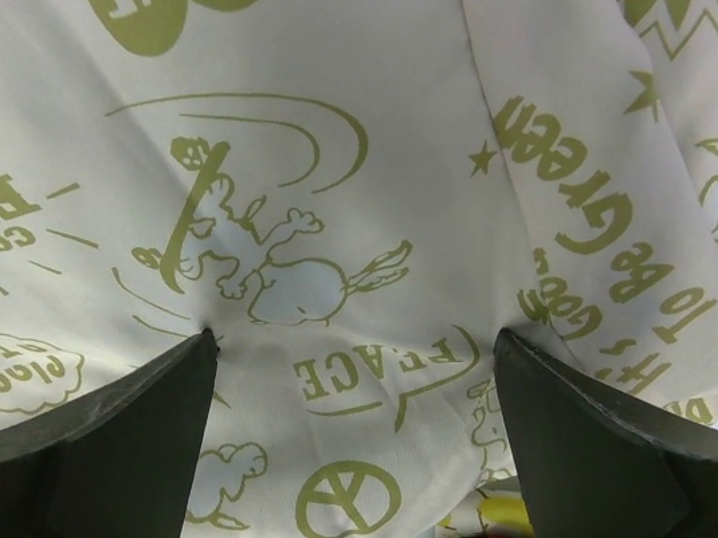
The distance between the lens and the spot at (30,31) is 104 mm.
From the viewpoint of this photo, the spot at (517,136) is 109 mm away.
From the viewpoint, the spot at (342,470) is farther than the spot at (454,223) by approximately 40 mm.
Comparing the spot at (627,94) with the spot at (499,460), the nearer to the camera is the spot at (627,94).
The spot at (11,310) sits 140 mm from the camera.
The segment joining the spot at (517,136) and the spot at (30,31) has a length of 101 mm.
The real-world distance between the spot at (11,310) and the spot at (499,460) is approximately 145 mm.
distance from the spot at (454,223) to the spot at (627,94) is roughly 43 mm
